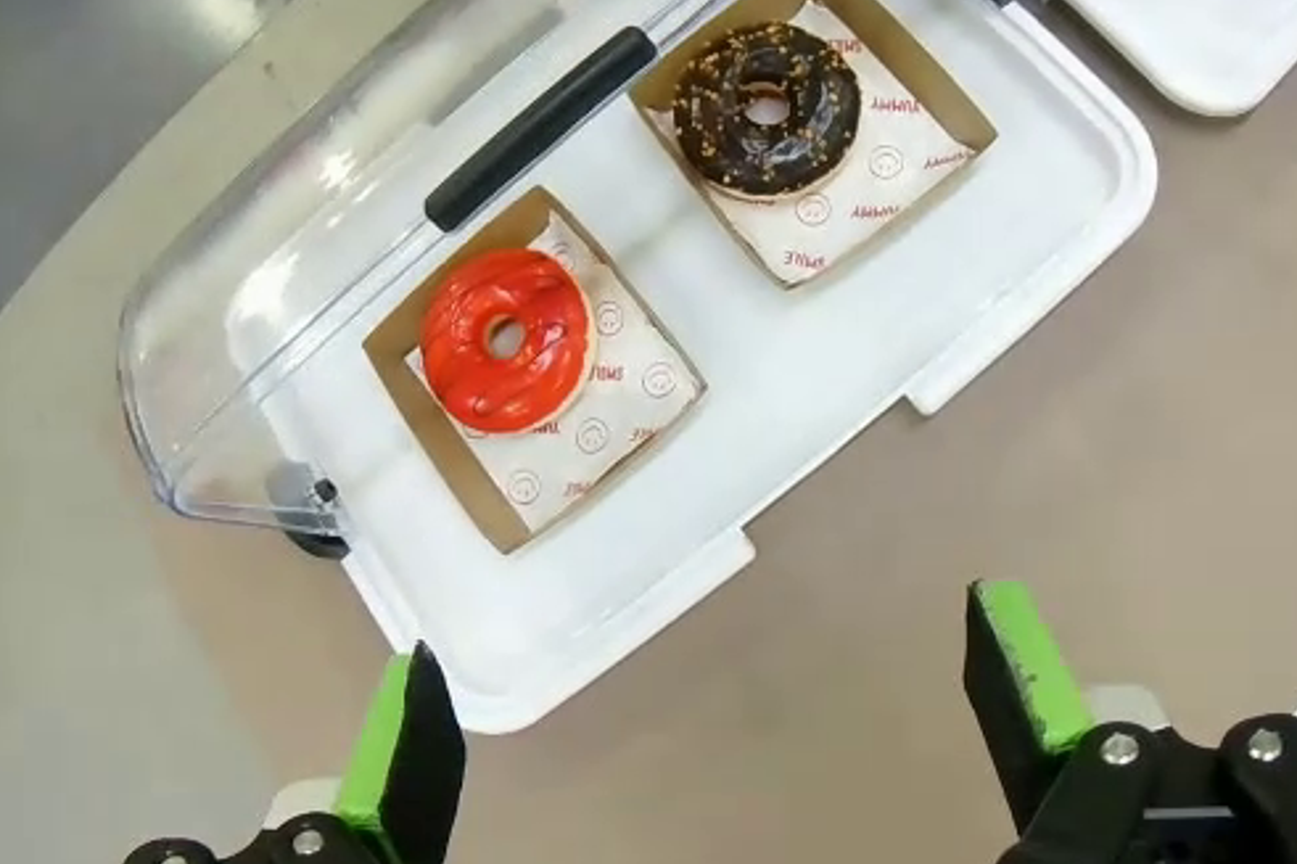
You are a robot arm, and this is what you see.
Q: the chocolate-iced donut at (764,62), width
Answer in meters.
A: 0.090 meters
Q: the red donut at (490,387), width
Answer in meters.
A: 0.085 meters
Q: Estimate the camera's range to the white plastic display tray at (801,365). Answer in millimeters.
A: 447 millimeters
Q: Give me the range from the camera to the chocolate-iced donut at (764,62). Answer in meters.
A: 0.453 meters
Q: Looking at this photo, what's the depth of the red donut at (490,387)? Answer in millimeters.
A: 452 millimeters
